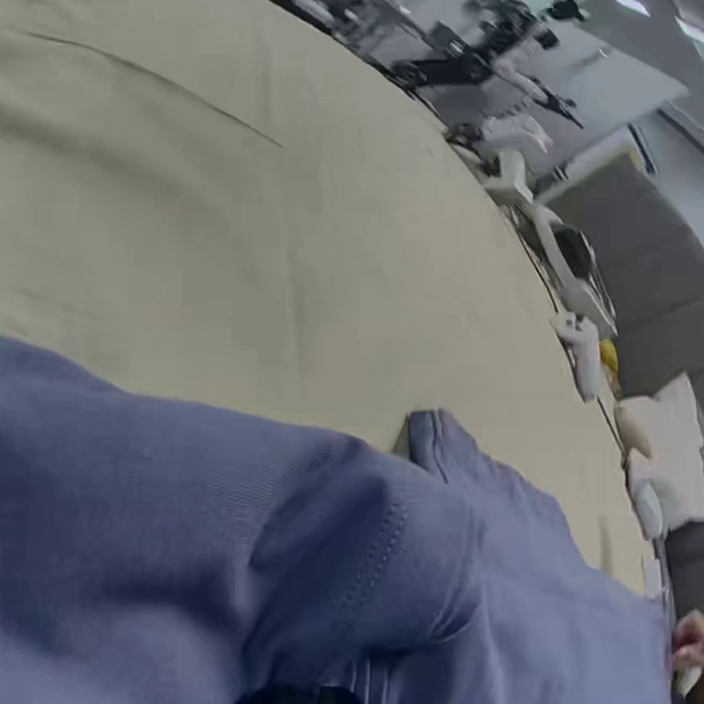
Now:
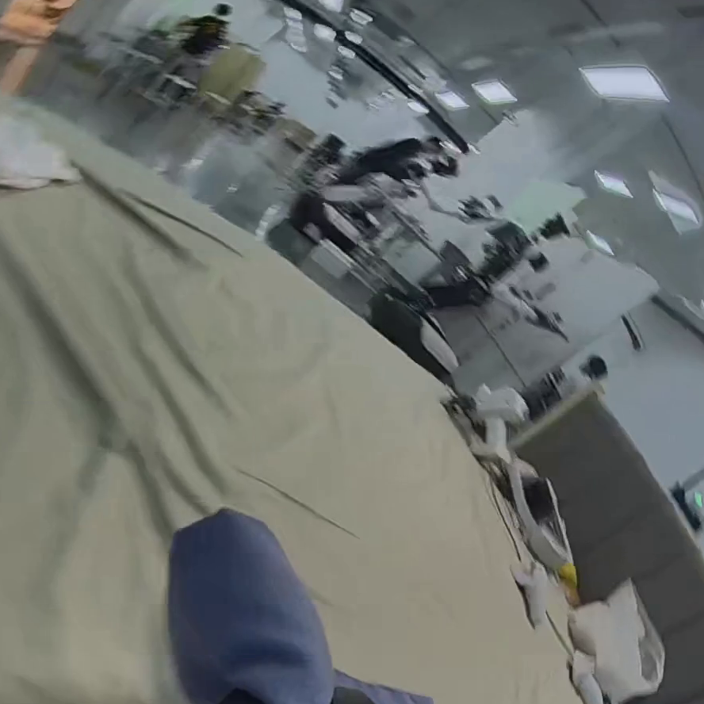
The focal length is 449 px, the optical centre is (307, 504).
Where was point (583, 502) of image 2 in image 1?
[619, 273]
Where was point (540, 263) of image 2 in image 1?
[549, 42]
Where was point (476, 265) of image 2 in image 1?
[473, 42]
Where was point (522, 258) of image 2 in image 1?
[527, 36]
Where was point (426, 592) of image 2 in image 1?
[440, 289]
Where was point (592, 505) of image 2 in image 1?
[633, 278]
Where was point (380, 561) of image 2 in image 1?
[344, 210]
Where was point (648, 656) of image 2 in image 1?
out of view
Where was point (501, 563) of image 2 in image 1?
[537, 308]
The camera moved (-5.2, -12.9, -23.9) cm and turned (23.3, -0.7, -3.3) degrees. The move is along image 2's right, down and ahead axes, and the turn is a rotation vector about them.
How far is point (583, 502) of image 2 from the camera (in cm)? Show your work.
In image 1: (619, 273)
Lens distortion: too large to triangulate
Depth: about 112.0 cm
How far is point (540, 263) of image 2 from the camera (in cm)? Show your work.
In image 1: (549, 42)
Lens distortion: too large to triangulate
Depth: about 223.1 cm
